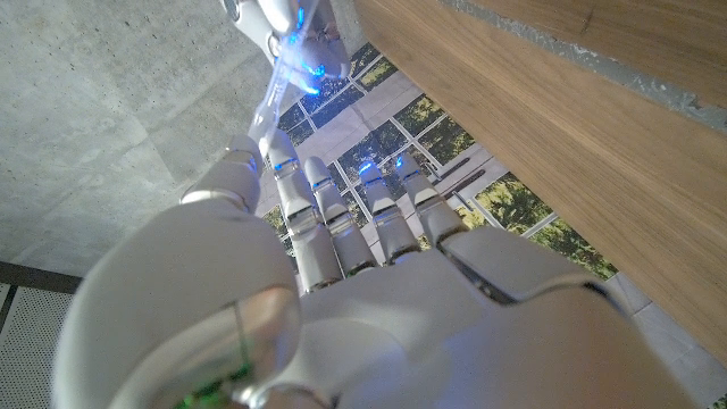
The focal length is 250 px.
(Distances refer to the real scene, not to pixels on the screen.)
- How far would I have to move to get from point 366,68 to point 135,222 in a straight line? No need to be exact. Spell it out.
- One hundred six centimetres.
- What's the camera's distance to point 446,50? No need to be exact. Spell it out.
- Forty-nine centimetres.
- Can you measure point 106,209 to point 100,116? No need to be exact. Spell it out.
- Thirty-six centimetres.
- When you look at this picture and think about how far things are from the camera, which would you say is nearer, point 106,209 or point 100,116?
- Point 100,116.
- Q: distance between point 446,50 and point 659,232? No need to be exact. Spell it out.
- Forty-one centimetres.
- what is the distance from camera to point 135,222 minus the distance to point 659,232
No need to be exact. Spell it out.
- Seventy-two centimetres.
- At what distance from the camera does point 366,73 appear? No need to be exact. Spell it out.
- Eighty-six centimetres.
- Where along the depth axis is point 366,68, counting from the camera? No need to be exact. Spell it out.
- Eighty-seven centimetres.
